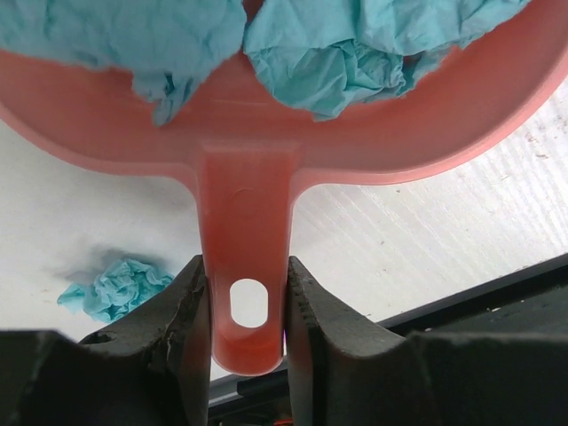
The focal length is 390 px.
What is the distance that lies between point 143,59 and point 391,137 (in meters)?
0.07

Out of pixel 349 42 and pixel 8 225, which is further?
pixel 8 225

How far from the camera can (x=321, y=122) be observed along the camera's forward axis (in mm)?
120

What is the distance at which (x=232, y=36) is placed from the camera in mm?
93

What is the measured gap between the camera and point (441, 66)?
0.11m

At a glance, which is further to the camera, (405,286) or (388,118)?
(405,286)

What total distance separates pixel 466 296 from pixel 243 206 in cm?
17.3

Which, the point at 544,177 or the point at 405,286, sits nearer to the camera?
the point at 544,177

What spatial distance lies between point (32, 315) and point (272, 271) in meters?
0.18

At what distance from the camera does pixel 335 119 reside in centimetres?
12.0

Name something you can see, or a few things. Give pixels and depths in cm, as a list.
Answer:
- pink dustpan [246, 177]: 10.5 cm

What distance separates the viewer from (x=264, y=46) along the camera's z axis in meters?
0.10

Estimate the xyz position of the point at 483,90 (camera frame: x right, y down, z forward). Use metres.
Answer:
(0.051, -0.031, 0.102)

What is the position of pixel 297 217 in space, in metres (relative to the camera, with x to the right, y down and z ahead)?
(0.006, 0.003, 0.165)

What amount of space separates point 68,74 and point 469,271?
0.629 ft

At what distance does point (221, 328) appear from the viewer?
0.403ft

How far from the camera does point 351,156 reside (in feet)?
0.35

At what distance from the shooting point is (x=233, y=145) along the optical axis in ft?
0.34
